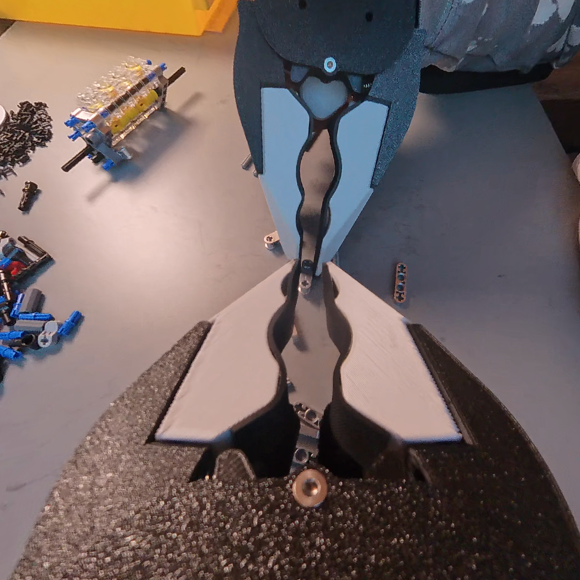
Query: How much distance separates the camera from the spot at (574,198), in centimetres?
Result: 22.7cm
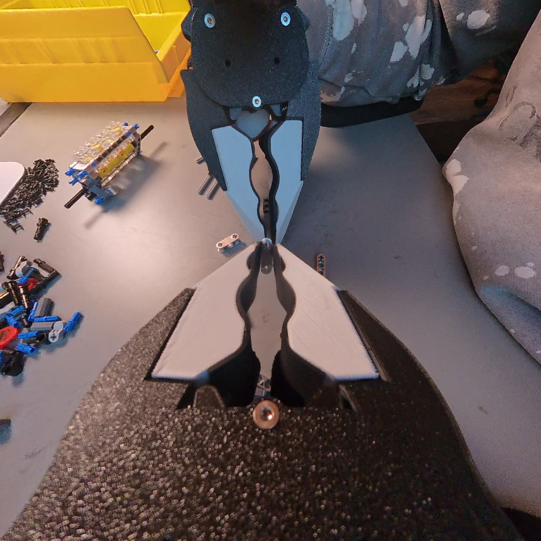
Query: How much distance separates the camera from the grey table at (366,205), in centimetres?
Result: 24.3cm
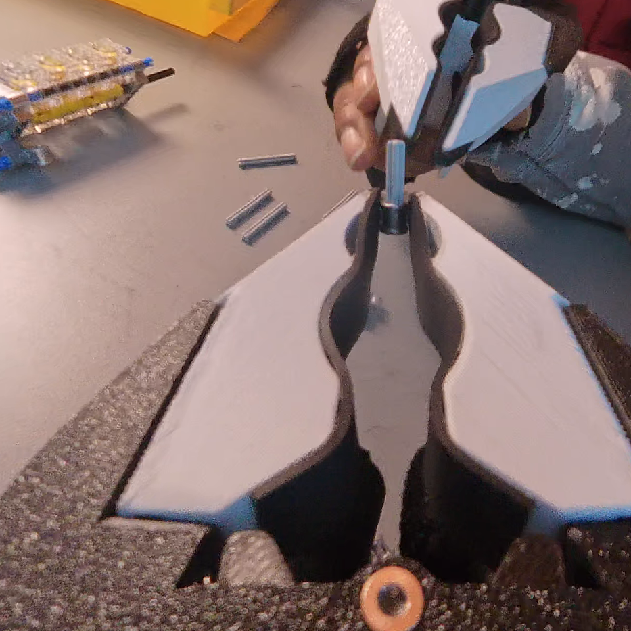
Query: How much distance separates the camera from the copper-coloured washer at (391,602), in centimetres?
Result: 5.5cm
